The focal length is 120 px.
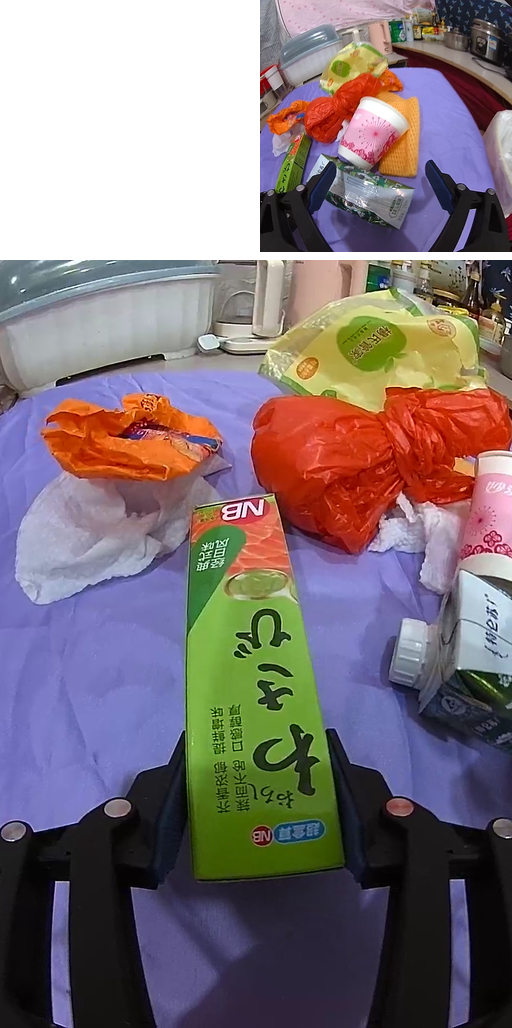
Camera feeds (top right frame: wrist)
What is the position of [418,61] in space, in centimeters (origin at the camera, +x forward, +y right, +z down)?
(62.8, 20.0, -38.8)

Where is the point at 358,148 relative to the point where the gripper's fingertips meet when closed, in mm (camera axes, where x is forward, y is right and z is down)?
(9, -28, -14)

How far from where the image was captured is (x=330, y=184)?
0.088 m

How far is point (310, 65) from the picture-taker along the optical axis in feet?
1.620

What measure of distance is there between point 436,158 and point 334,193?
146 mm

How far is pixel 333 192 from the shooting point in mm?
105

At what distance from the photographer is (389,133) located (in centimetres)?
14.5

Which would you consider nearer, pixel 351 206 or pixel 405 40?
pixel 351 206

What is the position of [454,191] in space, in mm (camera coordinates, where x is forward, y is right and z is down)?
(64, 48, 44)

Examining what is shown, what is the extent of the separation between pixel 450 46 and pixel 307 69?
85.5cm

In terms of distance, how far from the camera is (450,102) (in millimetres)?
252

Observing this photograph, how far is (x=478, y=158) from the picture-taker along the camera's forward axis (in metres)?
0.154

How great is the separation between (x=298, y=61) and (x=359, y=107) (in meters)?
0.599

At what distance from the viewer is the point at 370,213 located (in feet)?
0.301

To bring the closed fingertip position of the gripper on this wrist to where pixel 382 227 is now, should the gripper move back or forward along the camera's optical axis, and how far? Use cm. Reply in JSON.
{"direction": "back", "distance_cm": 2.0}

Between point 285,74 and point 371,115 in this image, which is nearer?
point 371,115

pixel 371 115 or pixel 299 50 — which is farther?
pixel 299 50

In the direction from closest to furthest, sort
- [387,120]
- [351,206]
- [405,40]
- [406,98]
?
[351,206] < [387,120] < [406,98] < [405,40]

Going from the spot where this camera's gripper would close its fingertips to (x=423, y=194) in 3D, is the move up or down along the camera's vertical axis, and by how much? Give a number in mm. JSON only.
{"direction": "down", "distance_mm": 48}

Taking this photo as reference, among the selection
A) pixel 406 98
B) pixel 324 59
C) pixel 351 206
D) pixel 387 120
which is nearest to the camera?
pixel 351 206

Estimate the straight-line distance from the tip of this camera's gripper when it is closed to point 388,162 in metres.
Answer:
0.036

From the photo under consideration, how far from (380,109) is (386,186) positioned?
0.089 metres

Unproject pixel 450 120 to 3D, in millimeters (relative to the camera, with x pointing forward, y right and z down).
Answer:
(216, 129, -13)

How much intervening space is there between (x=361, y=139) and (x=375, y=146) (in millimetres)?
19

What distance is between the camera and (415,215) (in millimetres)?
115

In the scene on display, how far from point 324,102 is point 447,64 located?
0.511 meters

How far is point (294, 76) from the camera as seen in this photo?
0.486 meters
